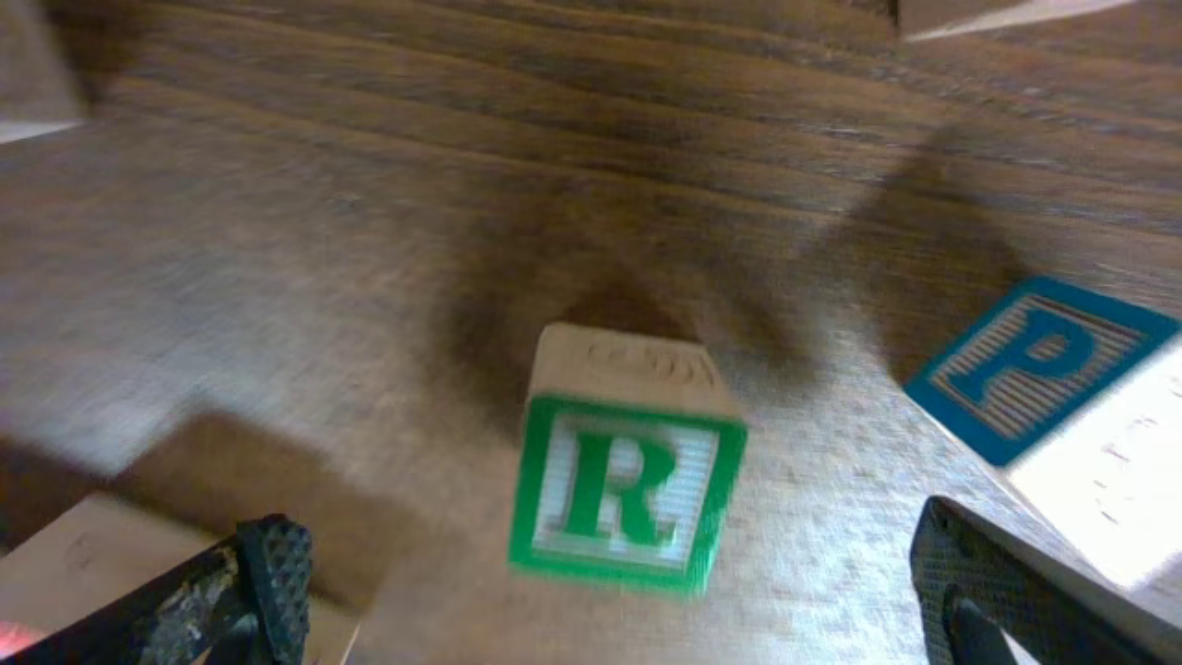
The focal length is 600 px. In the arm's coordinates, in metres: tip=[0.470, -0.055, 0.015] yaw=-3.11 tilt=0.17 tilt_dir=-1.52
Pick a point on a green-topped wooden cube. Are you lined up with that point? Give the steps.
Green-topped wooden cube: pixel (634, 418)
Going straight down, the gripper lands at: (586, 546)
Error right in the image ≈ 0.007 m
Error up in the image ≈ 0.026 m
Image right, in the arm's axes = (cos(yaw), sin(yaw)) = (cos(-3.11), sin(-3.11)) = (-1.000, -0.032)
Image up, in the arm's axes = (-sin(yaw), cos(yaw)) = (0.032, -1.000)
Move = error right × image right + error up × image up = 0.007 × (-1.000, -0.032) + 0.026 × (0.032, -1.000) = (-0.006, -0.026) m
Goal = tip + move = (0.470, -0.055) + (-0.006, -0.026) = (0.464, -0.081) m
Length of the move = √((-0.006)² + (-0.026)²) = 0.027 m
Lined up (within 0.02 m)? 0.027 ≥ 0.02, so no
